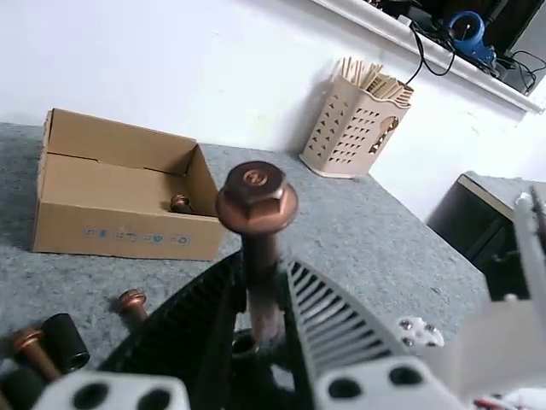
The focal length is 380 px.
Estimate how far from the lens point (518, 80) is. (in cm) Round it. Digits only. 101
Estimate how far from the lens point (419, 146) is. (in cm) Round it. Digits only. 92
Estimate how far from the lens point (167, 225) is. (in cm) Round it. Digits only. 32
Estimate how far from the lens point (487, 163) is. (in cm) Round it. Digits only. 123
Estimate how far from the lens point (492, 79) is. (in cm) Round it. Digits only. 86
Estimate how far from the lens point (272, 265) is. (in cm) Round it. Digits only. 11
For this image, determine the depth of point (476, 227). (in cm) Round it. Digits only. 123
